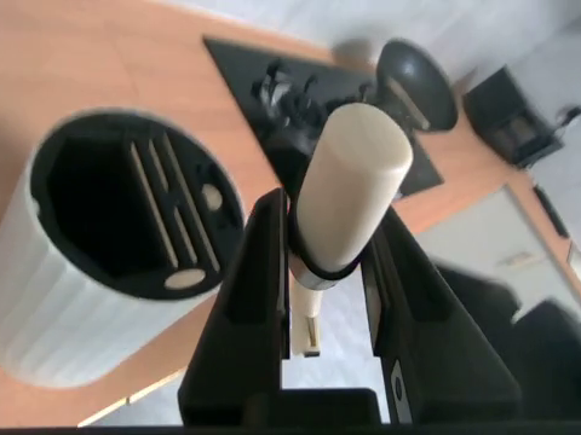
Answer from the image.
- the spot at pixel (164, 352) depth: 41 cm
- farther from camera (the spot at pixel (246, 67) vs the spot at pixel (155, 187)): the spot at pixel (246, 67)
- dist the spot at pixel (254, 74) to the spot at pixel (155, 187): 62 cm
